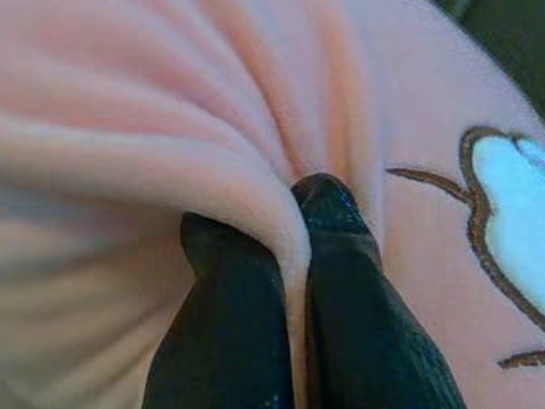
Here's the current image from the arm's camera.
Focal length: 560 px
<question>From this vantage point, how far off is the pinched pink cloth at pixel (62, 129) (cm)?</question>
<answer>Approx. 9.1 centimeters.</answer>
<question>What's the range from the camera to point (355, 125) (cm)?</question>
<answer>Approx. 11.9 centimeters.</answer>
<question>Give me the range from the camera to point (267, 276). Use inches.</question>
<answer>Approx. 2.8 inches.</answer>
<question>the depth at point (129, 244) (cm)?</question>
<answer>Approx. 9.9 centimeters.</answer>
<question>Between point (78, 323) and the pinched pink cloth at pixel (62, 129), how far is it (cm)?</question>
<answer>Approx. 3.9 centimeters.</answer>
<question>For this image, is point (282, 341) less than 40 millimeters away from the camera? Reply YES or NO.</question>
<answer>NO.</answer>
